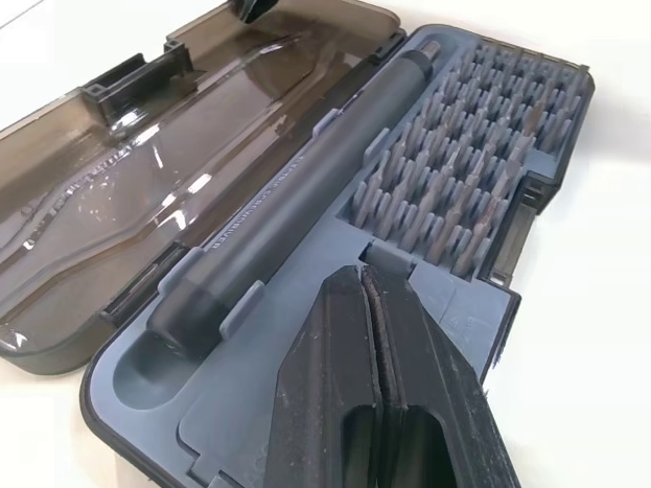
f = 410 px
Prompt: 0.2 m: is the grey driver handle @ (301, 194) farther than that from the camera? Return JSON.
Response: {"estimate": false}

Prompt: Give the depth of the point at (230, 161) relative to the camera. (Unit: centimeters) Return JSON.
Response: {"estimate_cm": 16.3}

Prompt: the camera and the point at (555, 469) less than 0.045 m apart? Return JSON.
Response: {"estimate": false}

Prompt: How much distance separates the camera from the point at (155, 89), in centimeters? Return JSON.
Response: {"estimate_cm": 17.2}

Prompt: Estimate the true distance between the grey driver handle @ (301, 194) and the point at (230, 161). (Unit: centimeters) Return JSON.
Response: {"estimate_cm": 5.7}

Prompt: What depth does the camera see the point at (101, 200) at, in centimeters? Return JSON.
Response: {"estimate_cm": 15.3}

